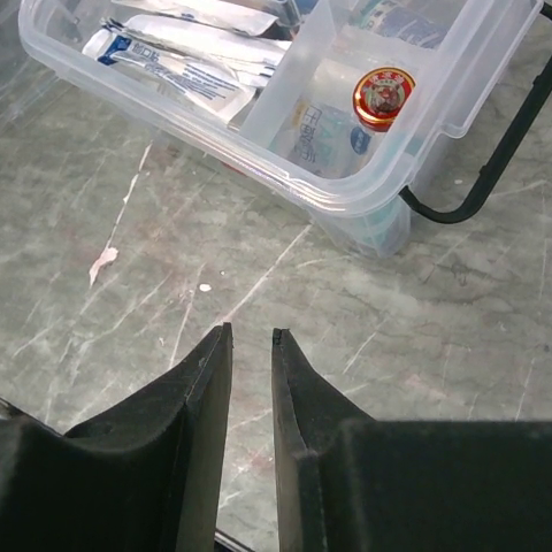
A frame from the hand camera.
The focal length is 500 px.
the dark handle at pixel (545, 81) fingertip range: 182 mm.
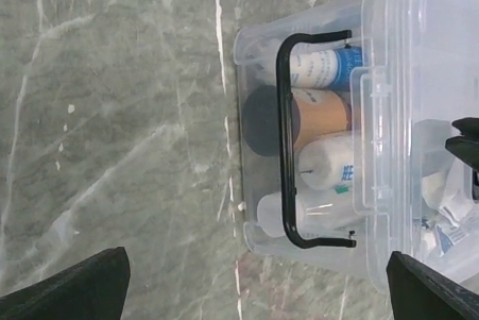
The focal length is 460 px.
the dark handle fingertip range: 138 mm.
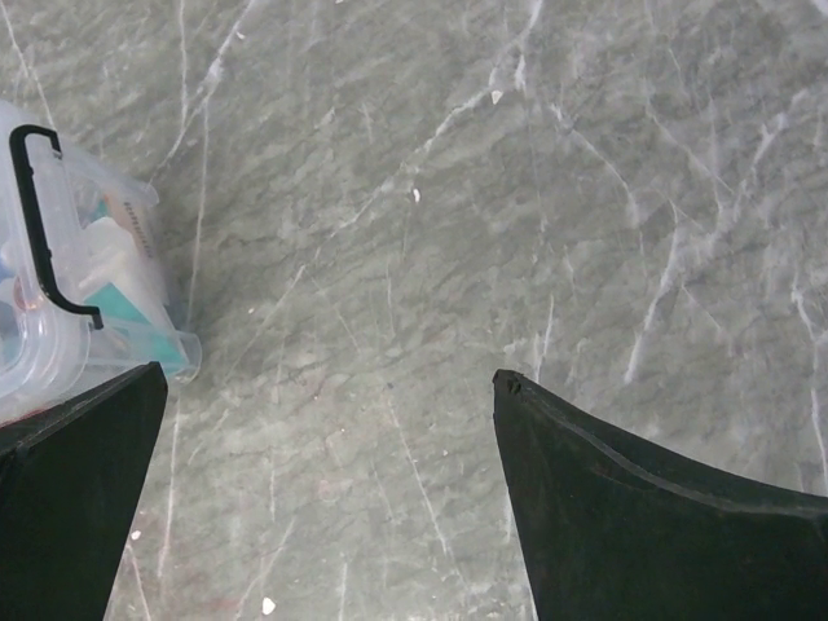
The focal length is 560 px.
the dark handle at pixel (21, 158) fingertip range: 225 mm.
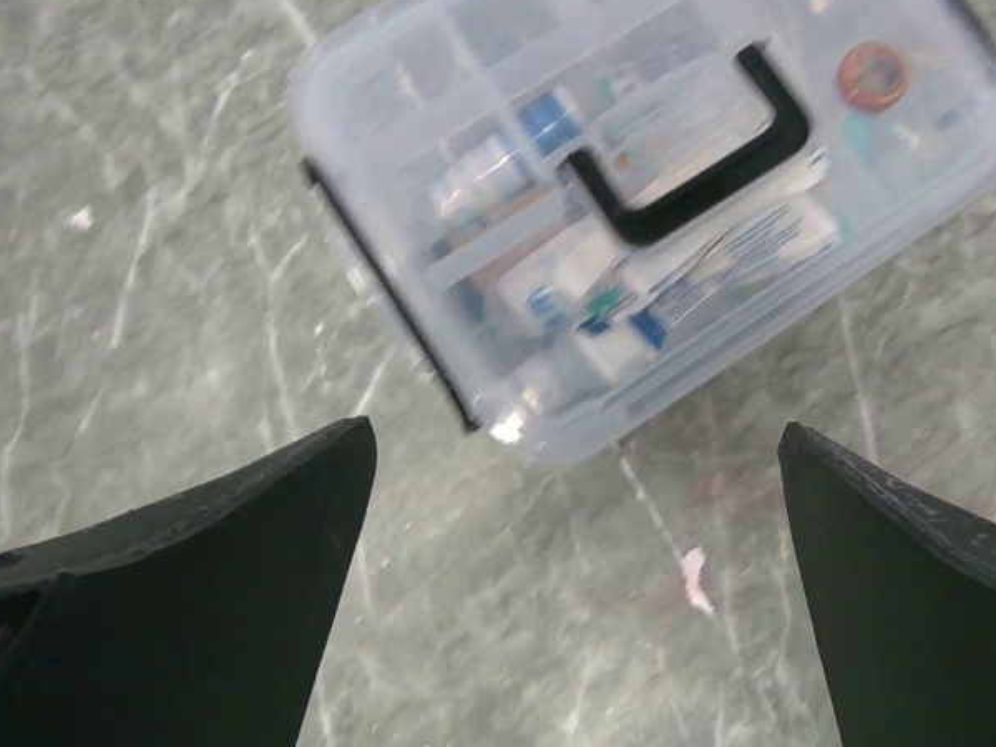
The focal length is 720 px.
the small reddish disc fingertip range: 181 mm.
